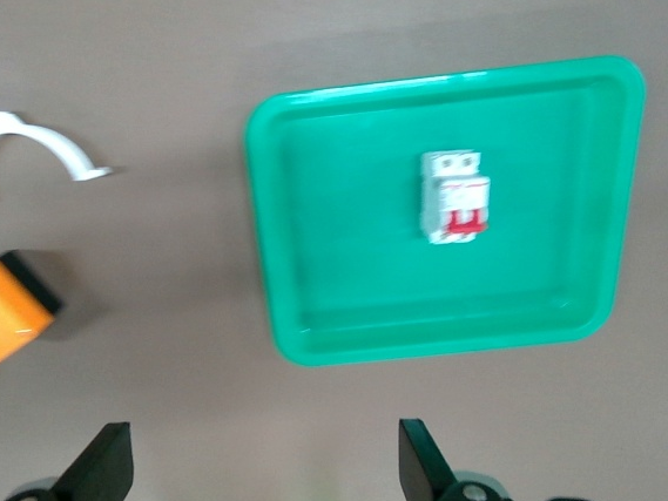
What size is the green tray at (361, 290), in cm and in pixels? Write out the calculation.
Physical size ≈ 33.3 cm
Edge pixels: (259, 236), (628, 193)
Size in the image = √((628 - 259)² + (236 - 193)²) = 371 px
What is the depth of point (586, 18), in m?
0.37
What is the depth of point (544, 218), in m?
0.44
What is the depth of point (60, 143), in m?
0.40
